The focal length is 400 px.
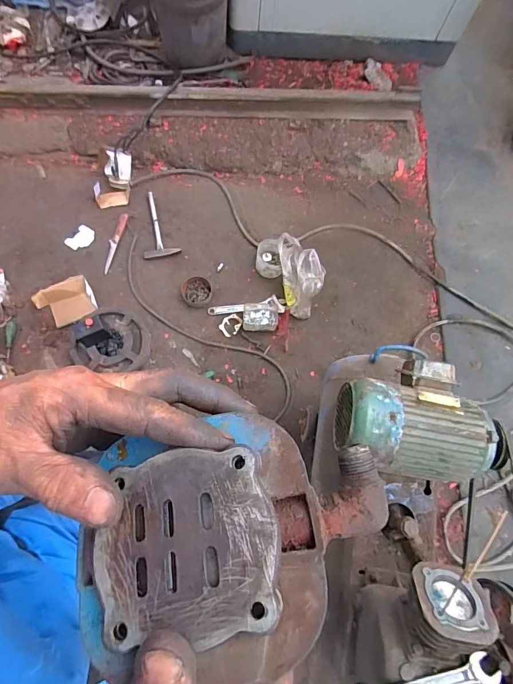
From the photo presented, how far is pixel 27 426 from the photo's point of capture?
18.7 centimetres

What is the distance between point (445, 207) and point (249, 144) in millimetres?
835

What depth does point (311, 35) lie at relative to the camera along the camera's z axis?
169.3cm

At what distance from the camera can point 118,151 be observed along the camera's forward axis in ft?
4.693

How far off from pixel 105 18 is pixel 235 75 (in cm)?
56.9

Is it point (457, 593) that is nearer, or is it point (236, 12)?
point (457, 593)

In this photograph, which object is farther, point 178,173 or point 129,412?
point 178,173

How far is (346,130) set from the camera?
1.576 metres

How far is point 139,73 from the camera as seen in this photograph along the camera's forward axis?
161.3cm

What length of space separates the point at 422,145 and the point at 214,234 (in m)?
0.963

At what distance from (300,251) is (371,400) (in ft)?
2.458

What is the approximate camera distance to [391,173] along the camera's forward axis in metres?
1.645

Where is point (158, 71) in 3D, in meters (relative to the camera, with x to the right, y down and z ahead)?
(-0.389, -1.077, 1.599)

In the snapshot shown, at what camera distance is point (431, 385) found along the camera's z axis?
0.793 m

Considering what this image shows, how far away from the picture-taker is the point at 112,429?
198 millimetres

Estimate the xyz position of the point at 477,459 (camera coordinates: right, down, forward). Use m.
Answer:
(0.407, 0.216, 0.741)

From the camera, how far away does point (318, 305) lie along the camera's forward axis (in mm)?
1471

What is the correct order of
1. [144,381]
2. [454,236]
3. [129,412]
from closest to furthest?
1. [129,412]
2. [144,381]
3. [454,236]

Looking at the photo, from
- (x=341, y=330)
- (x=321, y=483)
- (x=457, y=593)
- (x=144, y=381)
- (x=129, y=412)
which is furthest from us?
(x=341, y=330)

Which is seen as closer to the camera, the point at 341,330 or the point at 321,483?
the point at 321,483

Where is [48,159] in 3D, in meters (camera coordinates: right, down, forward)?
(-0.793, -0.695, 1.529)

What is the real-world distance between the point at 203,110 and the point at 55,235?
0.721m

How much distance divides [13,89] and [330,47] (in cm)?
129.5
